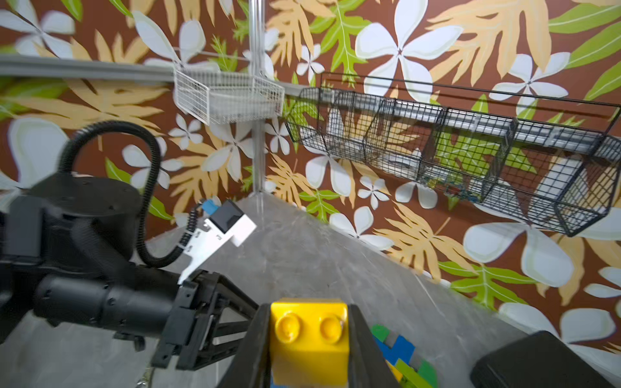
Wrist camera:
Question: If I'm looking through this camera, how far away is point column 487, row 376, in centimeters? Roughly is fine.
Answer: 36

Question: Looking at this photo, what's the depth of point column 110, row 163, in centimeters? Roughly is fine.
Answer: 54

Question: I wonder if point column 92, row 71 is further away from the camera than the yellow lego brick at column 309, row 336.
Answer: Yes.

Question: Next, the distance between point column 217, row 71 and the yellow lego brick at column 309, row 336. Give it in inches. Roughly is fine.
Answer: 29

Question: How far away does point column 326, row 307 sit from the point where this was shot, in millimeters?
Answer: 88

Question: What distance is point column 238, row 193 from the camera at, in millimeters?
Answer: 904

